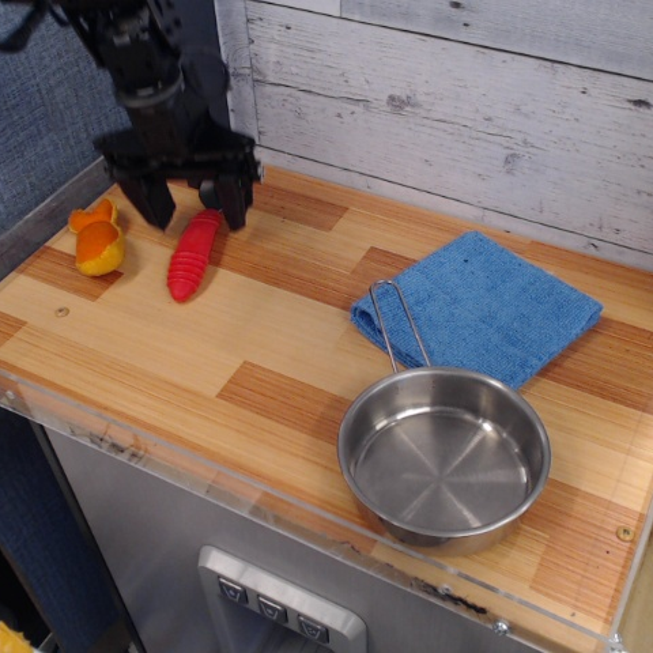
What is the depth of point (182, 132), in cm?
47.6
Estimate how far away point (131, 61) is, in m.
0.435
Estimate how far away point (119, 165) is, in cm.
51.1
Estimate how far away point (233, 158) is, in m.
0.495
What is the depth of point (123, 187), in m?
0.514
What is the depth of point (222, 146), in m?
0.486
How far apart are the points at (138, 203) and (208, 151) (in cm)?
6.9
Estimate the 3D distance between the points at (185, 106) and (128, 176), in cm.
6.1
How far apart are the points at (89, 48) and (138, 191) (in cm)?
10.3
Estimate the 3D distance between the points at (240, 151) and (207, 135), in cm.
2.7
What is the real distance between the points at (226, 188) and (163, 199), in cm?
6.8
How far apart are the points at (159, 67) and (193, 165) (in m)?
0.078
